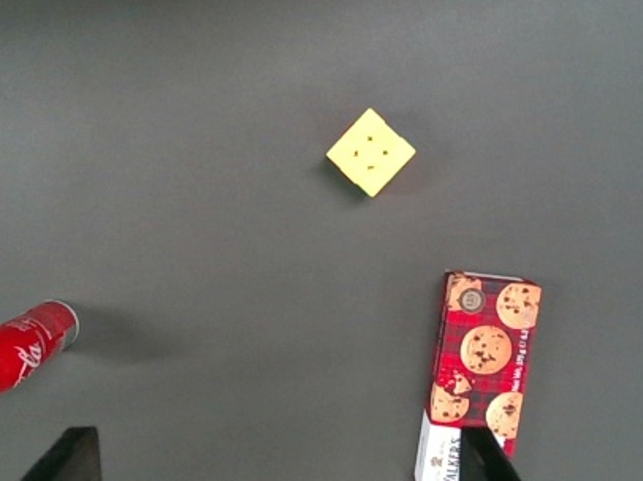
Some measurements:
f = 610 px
The side of the image the cube @ (372, 152) must move toward to reach the bottle is the left.
Vertical direction in the photo, the cube @ (372, 152) to the bottle: down.
